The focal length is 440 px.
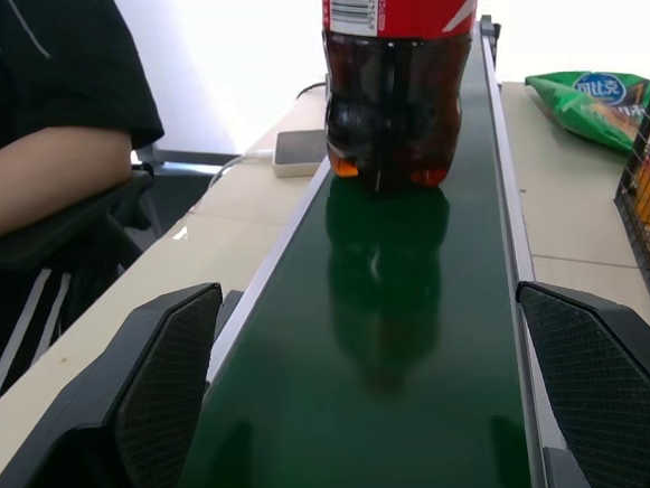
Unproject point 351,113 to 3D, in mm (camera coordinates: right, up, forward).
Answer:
(11, 56, 191)

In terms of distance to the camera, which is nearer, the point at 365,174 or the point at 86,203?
the point at 365,174

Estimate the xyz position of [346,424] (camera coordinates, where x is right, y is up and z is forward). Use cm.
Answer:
(0.5, -4.4, 10.7)

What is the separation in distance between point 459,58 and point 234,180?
24.5 centimetres

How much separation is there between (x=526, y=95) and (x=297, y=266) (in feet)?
1.504

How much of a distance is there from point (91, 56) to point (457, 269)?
506mm

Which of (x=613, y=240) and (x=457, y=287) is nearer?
(x=457, y=287)

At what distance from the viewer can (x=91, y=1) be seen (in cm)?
49.8

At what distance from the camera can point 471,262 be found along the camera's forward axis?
0.519 ft

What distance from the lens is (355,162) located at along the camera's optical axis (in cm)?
20.3

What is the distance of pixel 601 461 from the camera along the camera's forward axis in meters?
0.071

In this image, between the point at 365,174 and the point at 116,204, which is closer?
the point at 365,174

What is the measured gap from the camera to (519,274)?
0.150 m

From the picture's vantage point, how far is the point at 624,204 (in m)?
0.310

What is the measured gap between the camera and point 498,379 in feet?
0.381

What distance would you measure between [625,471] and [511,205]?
139mm

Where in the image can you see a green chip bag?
[599, 100]

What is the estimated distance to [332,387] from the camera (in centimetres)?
11.8
